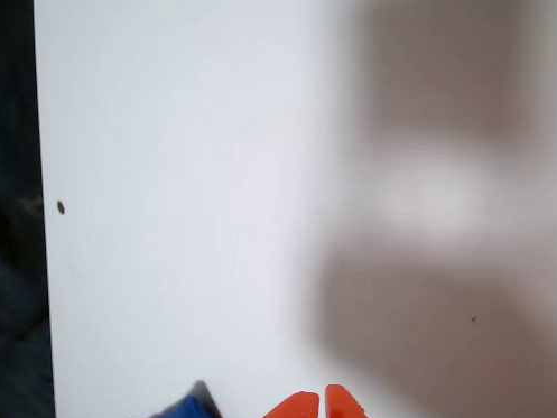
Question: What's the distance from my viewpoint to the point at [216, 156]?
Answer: Estimated at 144 mm.

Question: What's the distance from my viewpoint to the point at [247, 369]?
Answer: Estimated at 164 mm.

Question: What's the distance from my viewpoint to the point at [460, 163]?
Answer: Estimated at 83 mm.

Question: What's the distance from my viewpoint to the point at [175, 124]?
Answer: Estimated at 154 mm.

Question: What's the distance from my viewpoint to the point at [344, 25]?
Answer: Estimated at 97 mm.

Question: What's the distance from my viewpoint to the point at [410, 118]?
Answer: Estimated at 89 mm.

